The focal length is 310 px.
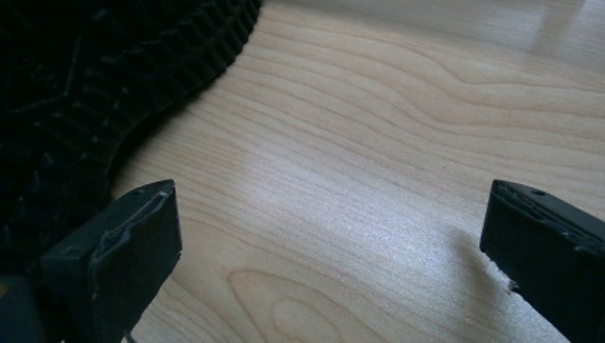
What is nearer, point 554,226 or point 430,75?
point 554,226

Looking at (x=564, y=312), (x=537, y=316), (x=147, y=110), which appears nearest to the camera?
(x=564, y=312)

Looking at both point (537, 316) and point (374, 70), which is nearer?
point (537, 316)

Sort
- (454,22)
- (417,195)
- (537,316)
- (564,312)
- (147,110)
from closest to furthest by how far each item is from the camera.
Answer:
(564,312) < (537,316) < (417,195) < (147,110) < (454,22)

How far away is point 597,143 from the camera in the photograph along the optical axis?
114 mm

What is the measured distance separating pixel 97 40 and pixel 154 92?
0.028 m

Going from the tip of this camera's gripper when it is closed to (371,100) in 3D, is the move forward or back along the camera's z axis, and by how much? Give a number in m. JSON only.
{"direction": "forward", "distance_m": 0.029}

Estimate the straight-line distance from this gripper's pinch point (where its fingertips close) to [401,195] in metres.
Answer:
0.029

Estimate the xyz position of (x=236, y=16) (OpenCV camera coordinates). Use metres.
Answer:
(-0.035, -0.081, 0.162)

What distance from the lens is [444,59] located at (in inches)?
5.75

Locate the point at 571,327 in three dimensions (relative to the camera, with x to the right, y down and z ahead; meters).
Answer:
(0.055, 0.032, 0.064)

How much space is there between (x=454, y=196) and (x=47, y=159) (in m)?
0.142

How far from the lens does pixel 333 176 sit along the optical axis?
0.126 meters

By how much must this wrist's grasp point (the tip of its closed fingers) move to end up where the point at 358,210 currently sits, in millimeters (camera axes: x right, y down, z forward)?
(13, 8, 5)

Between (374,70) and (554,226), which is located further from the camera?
(374,70)

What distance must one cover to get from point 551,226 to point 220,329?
0.099 m

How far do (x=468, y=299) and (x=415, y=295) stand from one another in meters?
0.016

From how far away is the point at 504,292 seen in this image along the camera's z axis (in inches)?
3.80

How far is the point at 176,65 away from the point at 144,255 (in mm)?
98

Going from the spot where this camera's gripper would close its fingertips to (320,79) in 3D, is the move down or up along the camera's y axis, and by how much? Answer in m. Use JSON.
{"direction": "up", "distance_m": 0.052}

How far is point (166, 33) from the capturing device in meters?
0.131

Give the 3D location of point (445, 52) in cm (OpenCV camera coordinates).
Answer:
(6.9, -5.7, 14.8)

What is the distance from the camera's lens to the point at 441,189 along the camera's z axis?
0.116 m

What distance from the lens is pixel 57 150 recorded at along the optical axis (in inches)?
4.16

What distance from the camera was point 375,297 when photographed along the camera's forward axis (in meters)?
0.102

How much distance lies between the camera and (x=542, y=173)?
0.369 ft

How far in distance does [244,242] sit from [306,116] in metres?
0.062
